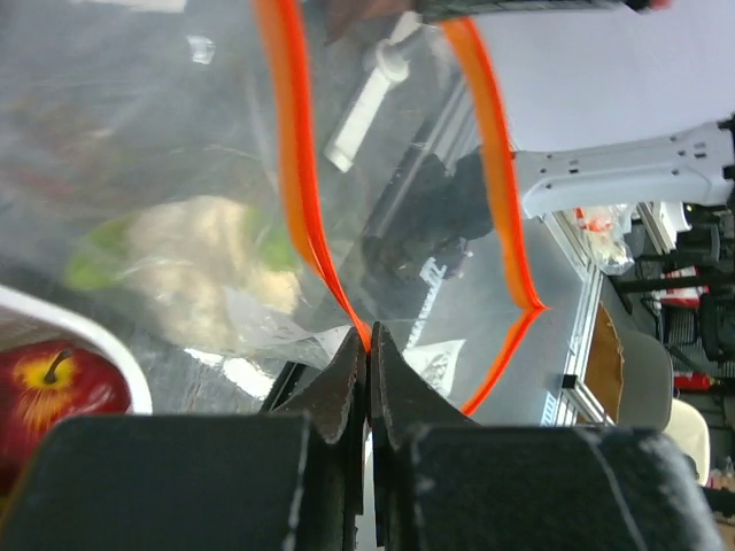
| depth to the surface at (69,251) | 341 mm |
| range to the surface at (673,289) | 3513 mm |
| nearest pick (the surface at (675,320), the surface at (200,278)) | The surface at (200,278) |
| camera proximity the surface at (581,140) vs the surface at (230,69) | The surface at (230,69) |
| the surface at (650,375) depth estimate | 1300 mm |
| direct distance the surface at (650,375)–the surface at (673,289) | 2710 mm |
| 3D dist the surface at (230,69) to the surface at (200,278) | 203 mm |
